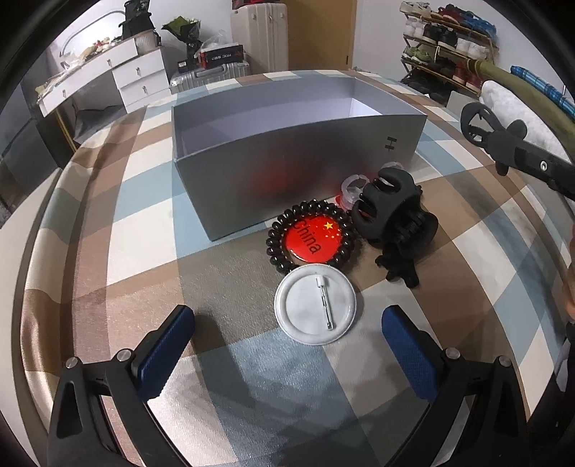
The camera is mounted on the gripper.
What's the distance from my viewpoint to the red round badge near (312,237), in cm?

13.2

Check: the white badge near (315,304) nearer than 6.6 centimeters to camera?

no

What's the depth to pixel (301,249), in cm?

12.9

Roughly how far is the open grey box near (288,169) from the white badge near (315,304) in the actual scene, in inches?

3.0

